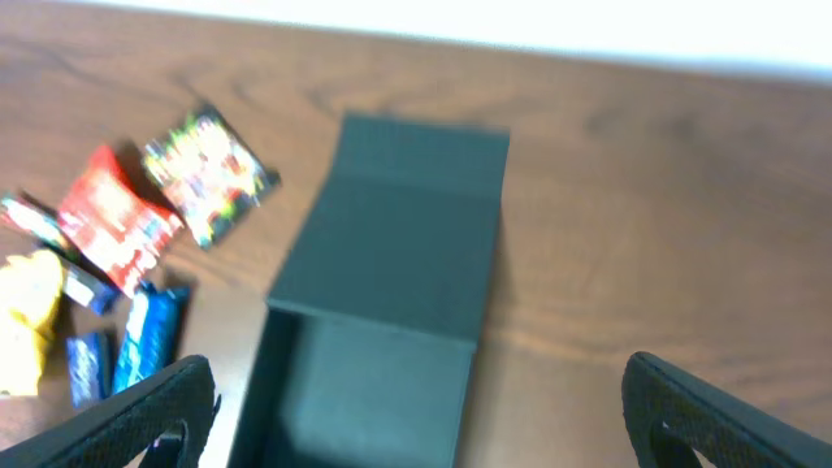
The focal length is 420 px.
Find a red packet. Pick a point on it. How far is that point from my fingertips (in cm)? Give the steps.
Where the fingertips would meet: at (411, 386), depth: about 9.5 cm
Red packet: at (120, 228), depth: about 48.3 cm
Forward = object depth - fingertip depth = 48.3 - 9.5 = 38.8 cm
Right of the fingertips: about -33.7 cm
Down from the fingertips: about -3.9 cm
Distance = sqrt(forward^2 + right^2 + down^2) = sqrt(38.8^2 + (-33.7)^2 + (-3.9)^2) = 51.5 cm
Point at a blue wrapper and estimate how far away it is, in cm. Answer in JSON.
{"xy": [146, 352], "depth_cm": 44.6}
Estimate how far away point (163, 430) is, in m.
0.077
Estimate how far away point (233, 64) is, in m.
0.555
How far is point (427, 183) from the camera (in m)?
0.483
